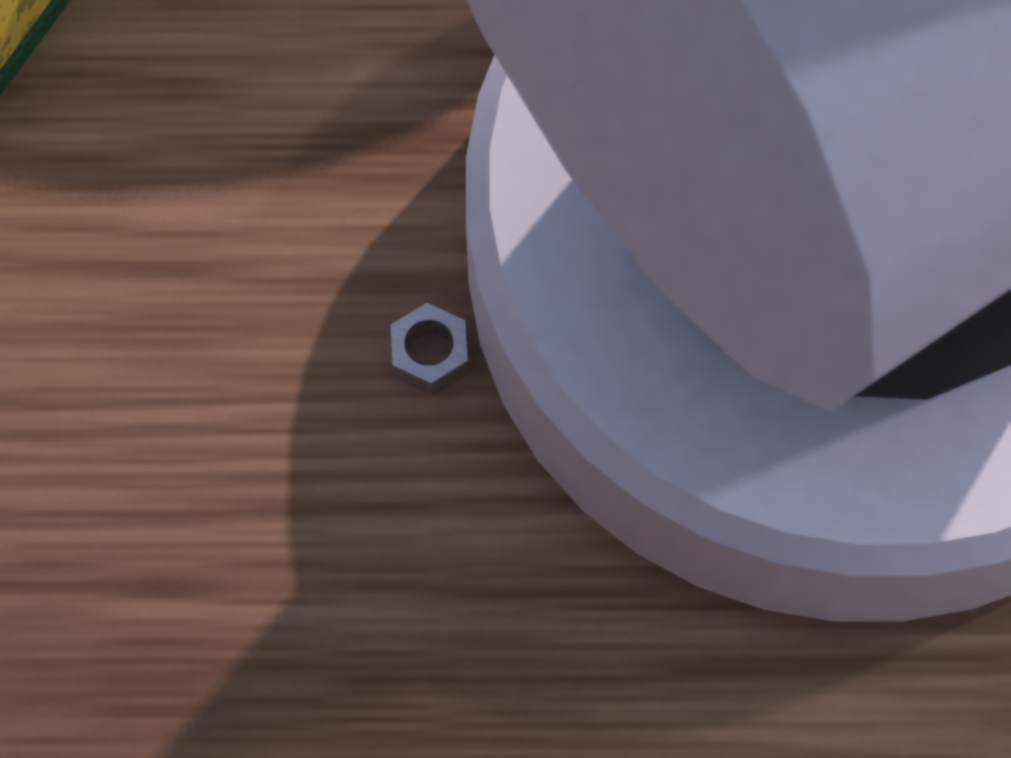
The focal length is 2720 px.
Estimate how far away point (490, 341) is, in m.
0.454
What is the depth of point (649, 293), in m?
0.439
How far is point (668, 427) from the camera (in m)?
0.432
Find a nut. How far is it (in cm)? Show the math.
Position in the image: (420, 327)
Opposite edges: (426, 303), (431, 395)
Apparent span = √((431 - 426)² + (395 - 303)²) = 92 px
Real span ≈ 1.6 cm
Depth = focal length × real span / apparent span = 2720 × 1.6 / 92 = 47.3 cm
